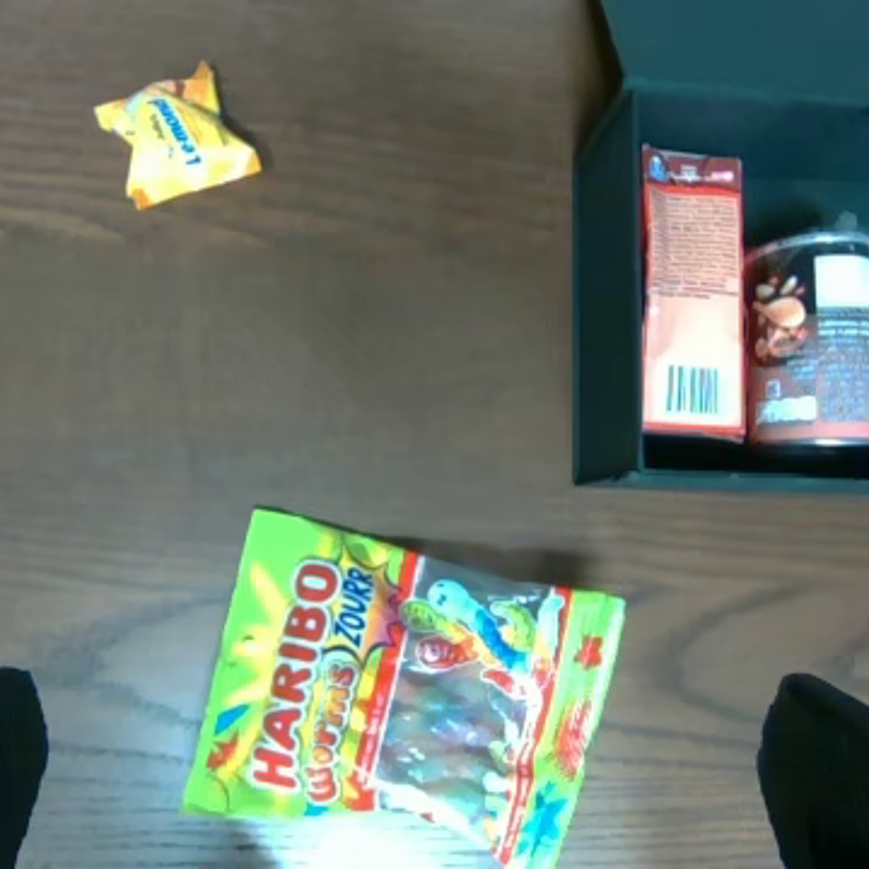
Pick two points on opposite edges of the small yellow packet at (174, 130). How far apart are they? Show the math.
Physical size ≈ 5.9 cm
Opposite edges: (154, 83), (199, 190)
Size in pixels = √((199 - 154)² + (190 - 83)²) = 116 px
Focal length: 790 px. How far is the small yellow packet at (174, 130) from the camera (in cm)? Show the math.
Distance from the camera = focal length · physical size / size in pixels = 790 · 5.9 / 116 = 40.2 cm
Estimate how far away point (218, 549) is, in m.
0.40
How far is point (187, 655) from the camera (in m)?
0.39
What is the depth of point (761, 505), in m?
0.42
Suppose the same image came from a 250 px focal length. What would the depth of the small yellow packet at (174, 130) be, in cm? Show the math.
Distance from the camera = focal length · physical size / size in pixels = 250 · 5.9 / 116 = 12.7 cm
